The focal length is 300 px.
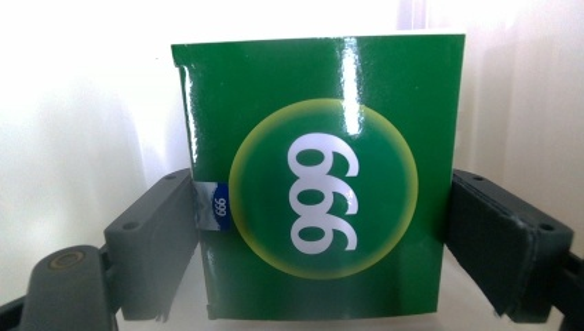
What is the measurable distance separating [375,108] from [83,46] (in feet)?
0.525

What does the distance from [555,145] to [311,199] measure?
0.537ft

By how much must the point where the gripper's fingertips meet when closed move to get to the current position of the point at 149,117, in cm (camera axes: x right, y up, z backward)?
(-8.7, 3.2, -5.2)

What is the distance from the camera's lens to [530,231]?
6.2 cm

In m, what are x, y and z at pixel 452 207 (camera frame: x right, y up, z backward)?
(0.044, -0.012, -0.082)

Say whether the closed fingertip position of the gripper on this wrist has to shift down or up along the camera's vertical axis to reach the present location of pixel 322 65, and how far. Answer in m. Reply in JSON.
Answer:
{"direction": "up", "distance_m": 0.030}

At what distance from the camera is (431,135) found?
0.075m

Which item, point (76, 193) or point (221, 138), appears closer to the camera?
point (221, 138)

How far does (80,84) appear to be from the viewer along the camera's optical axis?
160 mm

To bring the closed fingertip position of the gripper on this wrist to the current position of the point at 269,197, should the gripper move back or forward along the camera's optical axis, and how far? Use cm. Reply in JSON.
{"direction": "back", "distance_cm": 3.4}

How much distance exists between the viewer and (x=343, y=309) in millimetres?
85

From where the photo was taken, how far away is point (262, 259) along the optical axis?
0.083 metres

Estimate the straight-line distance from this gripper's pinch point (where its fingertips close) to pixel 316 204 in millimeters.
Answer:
34

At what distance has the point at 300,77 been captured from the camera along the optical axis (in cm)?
7.1

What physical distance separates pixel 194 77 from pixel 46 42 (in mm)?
140

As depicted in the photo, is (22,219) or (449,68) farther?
(22,219)

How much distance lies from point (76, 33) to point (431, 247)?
0.618ft

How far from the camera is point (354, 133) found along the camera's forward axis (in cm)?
7.4

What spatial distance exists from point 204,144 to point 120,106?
115 mm

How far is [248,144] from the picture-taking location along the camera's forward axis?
7.6cm

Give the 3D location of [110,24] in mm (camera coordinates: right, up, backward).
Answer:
(-92, 72, -152)

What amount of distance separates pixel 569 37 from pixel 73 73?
25.4 centimetres

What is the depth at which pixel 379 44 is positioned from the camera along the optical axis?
0.068 m

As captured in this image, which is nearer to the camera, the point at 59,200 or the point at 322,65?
the point at 322,65

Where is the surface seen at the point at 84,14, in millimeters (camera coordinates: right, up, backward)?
(-105, 76, -151)
